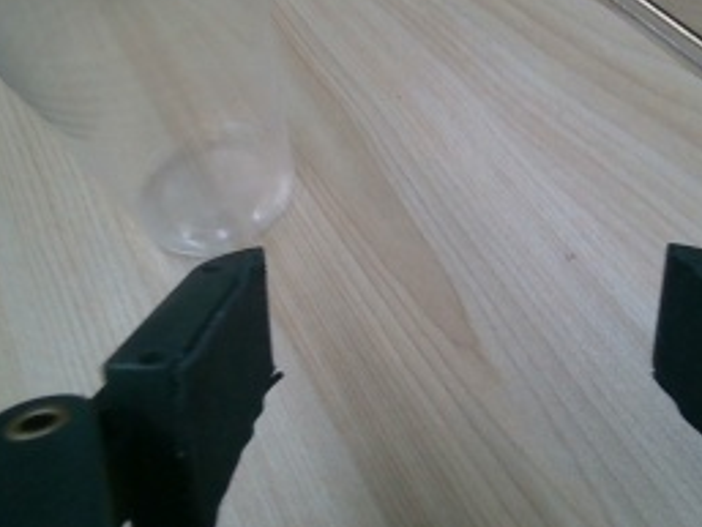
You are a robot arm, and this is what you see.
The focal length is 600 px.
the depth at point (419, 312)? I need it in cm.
Around 15.5 cm.
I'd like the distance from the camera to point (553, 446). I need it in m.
Around 0.133 m.
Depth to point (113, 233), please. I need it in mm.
Around 182 mm.
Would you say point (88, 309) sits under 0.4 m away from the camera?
Yep.
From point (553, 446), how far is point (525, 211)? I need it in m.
Around 0.067 m.
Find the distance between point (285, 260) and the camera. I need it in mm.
Around 169 mm.
